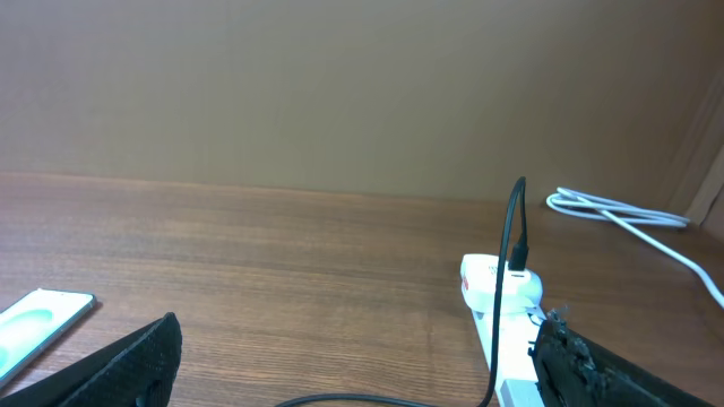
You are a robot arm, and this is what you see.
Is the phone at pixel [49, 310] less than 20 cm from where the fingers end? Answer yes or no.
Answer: no
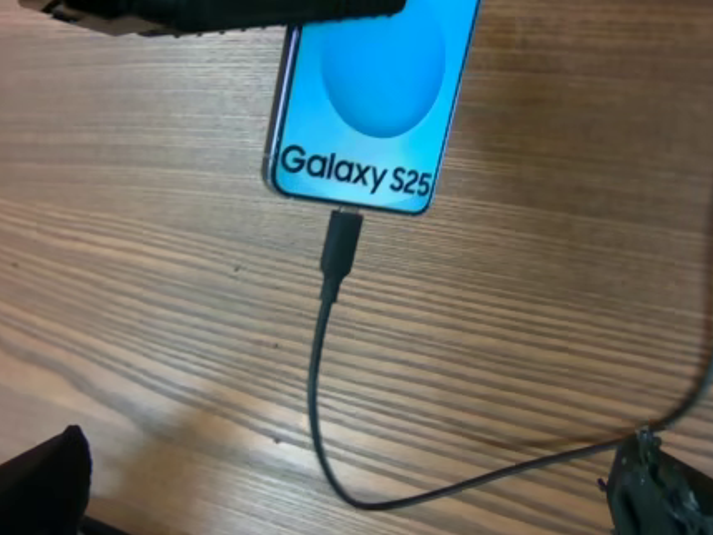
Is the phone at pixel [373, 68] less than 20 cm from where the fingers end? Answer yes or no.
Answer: yes
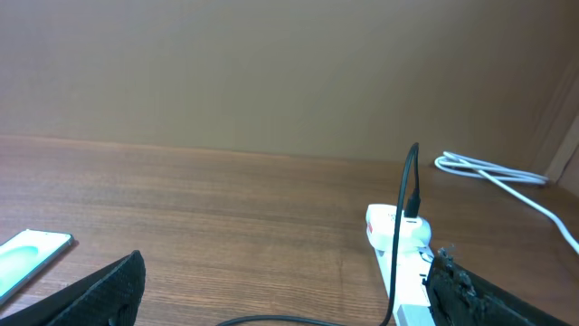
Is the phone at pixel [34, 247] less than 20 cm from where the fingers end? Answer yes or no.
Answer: no
